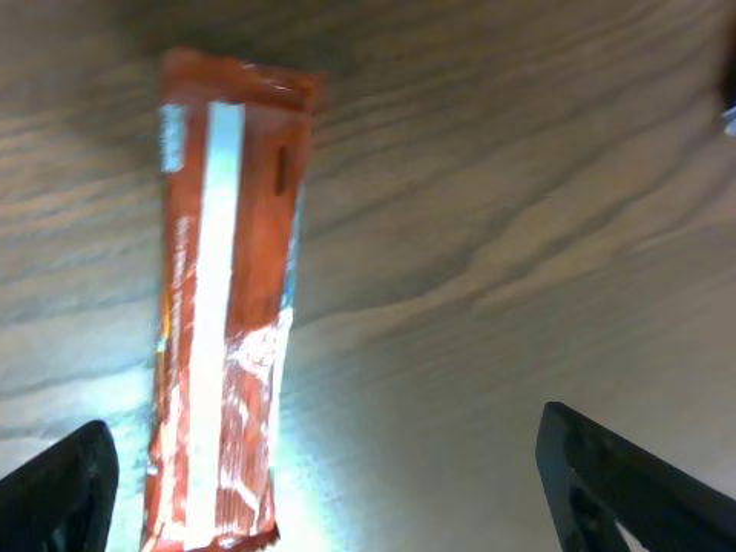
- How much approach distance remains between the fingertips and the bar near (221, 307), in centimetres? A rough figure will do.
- 6cm
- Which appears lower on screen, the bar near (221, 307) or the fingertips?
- the fingertips
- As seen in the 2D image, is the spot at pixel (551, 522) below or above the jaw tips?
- below
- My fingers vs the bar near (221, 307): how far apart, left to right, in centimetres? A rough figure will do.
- 3cm left
